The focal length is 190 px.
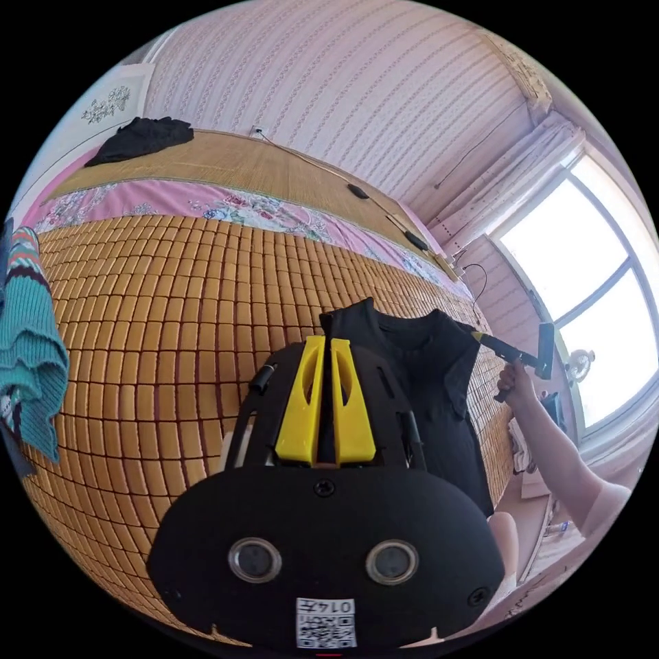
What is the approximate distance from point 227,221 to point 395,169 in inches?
66.84

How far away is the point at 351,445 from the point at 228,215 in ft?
1.676

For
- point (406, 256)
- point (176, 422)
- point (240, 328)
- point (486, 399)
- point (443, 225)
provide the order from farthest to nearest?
point (443, 225) → point (406, 256) → point (486, 399) → point (240, 328) → point (176, 422)

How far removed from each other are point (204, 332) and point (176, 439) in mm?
146

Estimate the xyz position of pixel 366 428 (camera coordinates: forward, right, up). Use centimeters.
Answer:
(6.9, 1.4, -3.6)

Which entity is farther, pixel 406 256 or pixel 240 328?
pixel 406 256

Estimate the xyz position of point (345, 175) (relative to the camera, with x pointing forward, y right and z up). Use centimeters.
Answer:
(109.6, 10.6, 114.3)

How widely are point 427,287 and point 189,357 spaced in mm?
811

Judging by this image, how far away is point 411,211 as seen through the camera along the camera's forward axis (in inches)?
60.63

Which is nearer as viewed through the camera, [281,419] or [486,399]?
[281,419]

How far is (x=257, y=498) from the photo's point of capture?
0.041m

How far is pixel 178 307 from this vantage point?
8.97 inches

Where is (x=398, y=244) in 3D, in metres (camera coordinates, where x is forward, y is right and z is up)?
(0.806, 0.315, 0.424)

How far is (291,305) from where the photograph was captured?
335 mm

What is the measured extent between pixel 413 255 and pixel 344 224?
1.386ft

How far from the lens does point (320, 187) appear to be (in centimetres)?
73.2

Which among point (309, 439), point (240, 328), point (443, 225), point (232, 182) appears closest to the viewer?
point (309, 439)

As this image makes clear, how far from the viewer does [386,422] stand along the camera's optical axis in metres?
0.070

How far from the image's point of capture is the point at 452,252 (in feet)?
5.268

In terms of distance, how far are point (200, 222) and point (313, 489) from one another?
48.1cm

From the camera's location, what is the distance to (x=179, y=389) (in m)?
0.187

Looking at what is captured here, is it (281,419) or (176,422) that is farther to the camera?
(176,422)

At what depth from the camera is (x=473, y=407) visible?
20.24 inches
